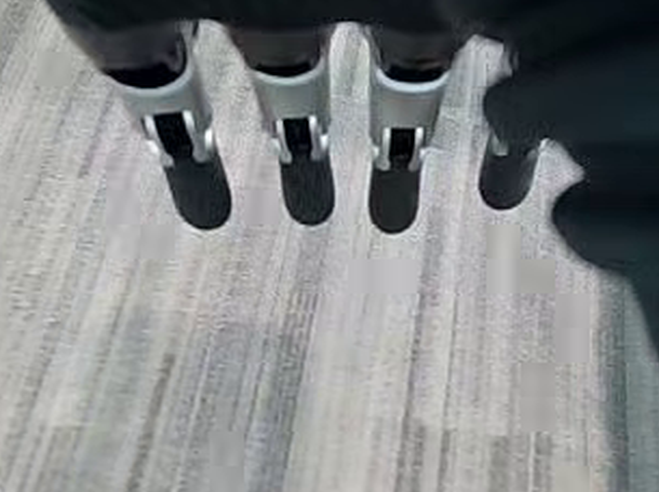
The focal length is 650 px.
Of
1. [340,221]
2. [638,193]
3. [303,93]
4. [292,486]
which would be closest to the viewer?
[638,193]

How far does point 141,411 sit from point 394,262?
0.269 meters

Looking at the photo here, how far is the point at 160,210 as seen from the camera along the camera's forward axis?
2.157ft

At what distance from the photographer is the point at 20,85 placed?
718 millimetres

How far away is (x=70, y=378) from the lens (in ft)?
1.905

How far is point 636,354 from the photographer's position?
0.598m

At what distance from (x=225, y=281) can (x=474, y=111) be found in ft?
1.089

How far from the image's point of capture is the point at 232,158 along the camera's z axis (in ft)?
2.248

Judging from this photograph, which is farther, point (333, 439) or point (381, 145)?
point (333, 439)

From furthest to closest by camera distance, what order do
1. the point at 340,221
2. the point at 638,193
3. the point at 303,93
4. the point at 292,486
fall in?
the point at 340,221
the point at 292,486
the point at 303,93
the point at 638,193

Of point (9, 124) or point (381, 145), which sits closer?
point (381, 145)

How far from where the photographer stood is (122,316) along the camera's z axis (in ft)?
1.994

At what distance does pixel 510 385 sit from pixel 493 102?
55.2 cm

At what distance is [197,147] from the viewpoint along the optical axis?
150 millimetres

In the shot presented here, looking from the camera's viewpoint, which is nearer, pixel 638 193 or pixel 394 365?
pixel 638 193

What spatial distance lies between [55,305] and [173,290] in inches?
4.17

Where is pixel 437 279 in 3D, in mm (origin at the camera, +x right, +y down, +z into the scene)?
(106, 33, 631)

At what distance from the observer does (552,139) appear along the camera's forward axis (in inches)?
2.60

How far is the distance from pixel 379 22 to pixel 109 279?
0.581 meters

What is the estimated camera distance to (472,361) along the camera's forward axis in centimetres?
59.5

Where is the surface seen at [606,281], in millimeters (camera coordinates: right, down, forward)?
(274, 35, 632)

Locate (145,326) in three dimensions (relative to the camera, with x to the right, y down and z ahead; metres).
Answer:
(-0.167, 0.075, 0.603)

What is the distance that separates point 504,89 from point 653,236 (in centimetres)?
2.2
